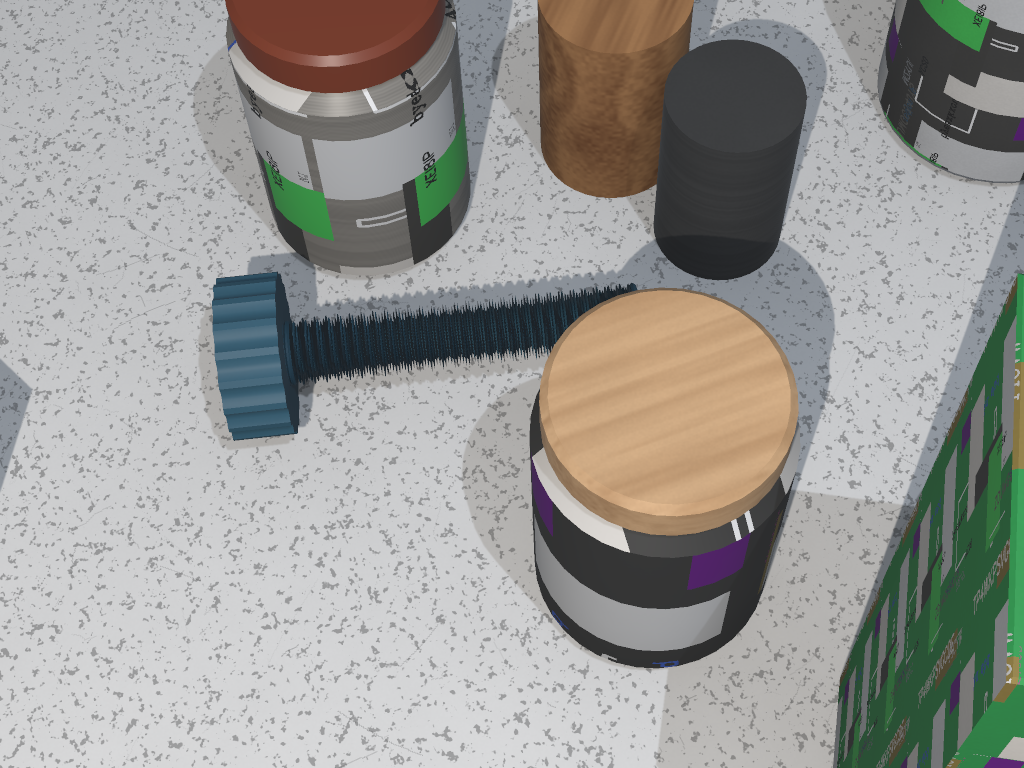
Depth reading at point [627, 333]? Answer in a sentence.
Seen from the camera, point [627, 333] lies at a depth of 40.3 centimeters.
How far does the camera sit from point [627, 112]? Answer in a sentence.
From where the picture was taken, point [627, 112] is about 50.9 centimeters away.
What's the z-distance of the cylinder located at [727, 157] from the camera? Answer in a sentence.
Measured from the camera, the cylinder located at [727, 157] is 47.6 centimeters away.
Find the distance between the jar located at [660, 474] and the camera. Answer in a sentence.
Relative to the camera, the jar located at [660, 474] sits at a depth of 38.5 centimeters.
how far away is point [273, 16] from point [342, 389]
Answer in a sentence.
Measured in 3D, the distance from point [342, 389] to point [273, 16] is 12.0 centimeters.
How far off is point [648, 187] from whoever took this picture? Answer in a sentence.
The camera's distance to point [648, 187] comes out to 54.9 centimeters.
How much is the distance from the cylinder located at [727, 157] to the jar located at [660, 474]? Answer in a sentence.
Going straight from the cylinder located at [727, 157] to the jar located at [660, 474] covers 12.6 centimeters.
